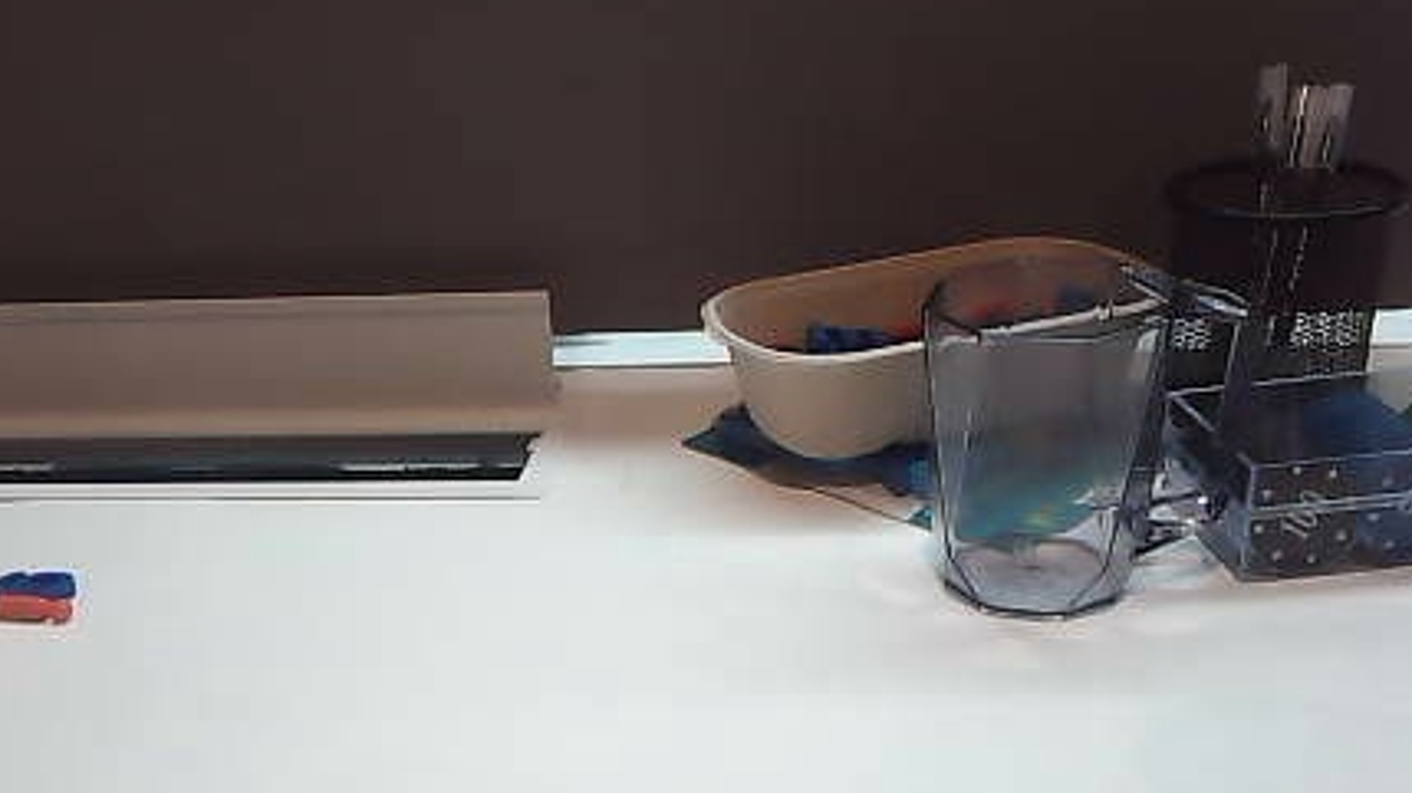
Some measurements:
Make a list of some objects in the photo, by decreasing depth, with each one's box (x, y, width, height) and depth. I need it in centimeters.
- blue cloth: [681, 405, 254, 121], 65.8 cm
- black mesh pen holder: [1168, 161, 237, 227], 58.4 cm
- beige plastic bowl: [701, 237, 425, 224], 58.2 cm
- clear glass mug: [925, 240, 319, 379], 46.6 cm

